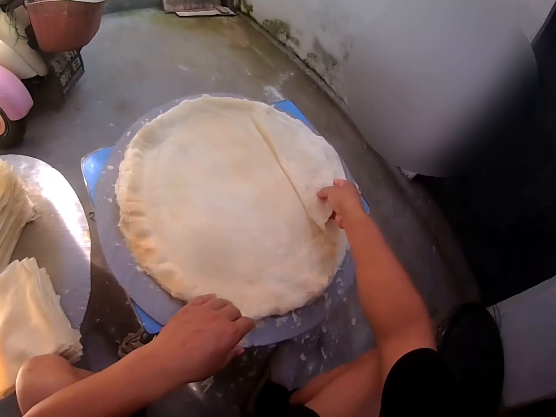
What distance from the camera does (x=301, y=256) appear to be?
21.47 inches

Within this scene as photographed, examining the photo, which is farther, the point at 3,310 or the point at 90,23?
the point at 90,23

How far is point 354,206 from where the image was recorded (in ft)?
1.662

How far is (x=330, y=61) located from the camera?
1.527 m

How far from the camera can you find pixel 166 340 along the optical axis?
0.259 metres

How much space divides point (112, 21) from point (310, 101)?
1.308 metres

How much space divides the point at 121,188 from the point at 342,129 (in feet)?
4.203

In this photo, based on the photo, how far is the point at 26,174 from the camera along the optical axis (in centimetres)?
46.4

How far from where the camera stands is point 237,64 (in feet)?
4.659

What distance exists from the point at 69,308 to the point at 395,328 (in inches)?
21.70

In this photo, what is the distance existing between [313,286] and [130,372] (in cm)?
36.4

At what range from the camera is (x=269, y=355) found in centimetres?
74.7

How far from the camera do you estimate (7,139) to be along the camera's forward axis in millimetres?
645

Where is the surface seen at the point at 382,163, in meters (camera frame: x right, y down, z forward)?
(0.602, -0.250, 1.495)

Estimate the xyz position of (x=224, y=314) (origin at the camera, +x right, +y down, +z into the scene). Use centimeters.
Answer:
(-6.1, 12.7, 31.1)

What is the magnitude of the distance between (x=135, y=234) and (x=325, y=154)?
1.577 feet

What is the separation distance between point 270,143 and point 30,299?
58.8 centimetres

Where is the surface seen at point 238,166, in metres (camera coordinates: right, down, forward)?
(-0.082, -0.090, 0.583)

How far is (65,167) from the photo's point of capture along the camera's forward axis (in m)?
0.784
